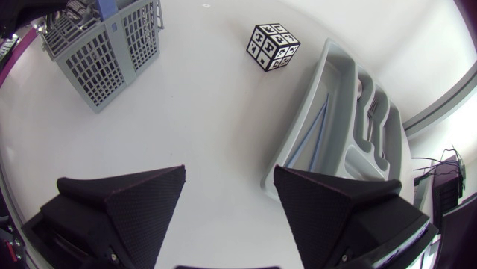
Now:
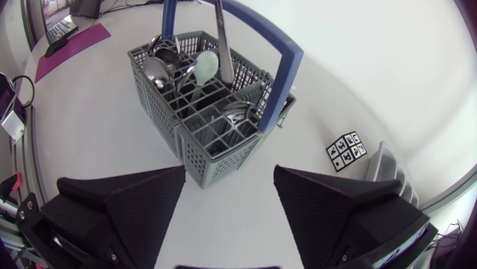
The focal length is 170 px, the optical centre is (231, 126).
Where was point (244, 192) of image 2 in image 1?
[136, 106]
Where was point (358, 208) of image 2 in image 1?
on the gripper
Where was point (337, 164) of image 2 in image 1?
[262, 61]
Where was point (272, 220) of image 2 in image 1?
[171, 132]
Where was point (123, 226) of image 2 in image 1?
on the gripper
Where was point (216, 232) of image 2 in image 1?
[110, 155]
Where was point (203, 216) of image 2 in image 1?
[98, 140]
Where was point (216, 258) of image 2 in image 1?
hidden
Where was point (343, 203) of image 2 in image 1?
on the gripper
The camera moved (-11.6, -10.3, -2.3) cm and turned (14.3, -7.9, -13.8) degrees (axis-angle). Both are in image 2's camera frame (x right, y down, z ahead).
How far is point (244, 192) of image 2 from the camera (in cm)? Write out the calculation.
Match in image 1: (136, 106)
Lens distortion: too large to triangulate
Depth ≈ 24.8 cm
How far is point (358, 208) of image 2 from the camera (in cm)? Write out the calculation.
Match in image 1: it moves with the camera, so can't triangulate
Depth ≈ 3.9 cm
